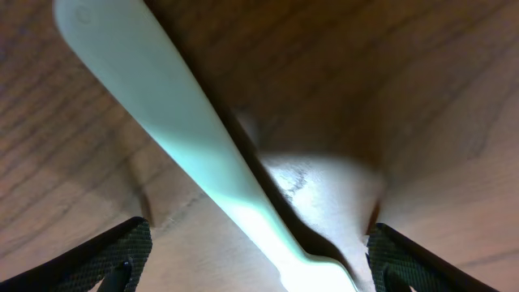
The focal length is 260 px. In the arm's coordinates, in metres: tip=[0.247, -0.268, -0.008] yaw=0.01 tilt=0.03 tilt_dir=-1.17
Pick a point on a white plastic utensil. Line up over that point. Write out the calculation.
White plastic utensil: at (114, 35)
Going straight down, the gripper lands at: (256, 241)
Offset right in the picture ≈ -0.035 m
Offset up in the picture ≈ 0.068 m
Picture right, in the arm's axes = (cos(yaw), sin(yaw)) = (cos(0.01), sin(0.01)) = (1.000, 0.010)
Picture up, in the arm's axes = (-sin(yaw), cos(yaw)) = (-0.010, 1.000)
Move = offset right · picture right + offset up · picture up = -0.035 · (1.000, 0.010) + 0.068 · (-0.010, 1.000) = (-0.036, 0.068) m
Target = tip + move = (0.247, -0.268) + (-0.036, 0.068) = (0.211, -0.200) m
Length of the move = √((-0.036)² + 0.068²) = 0.077 m
Lined up before moving (within 0.02 m)? 0.077 ≥ 0.02, so no
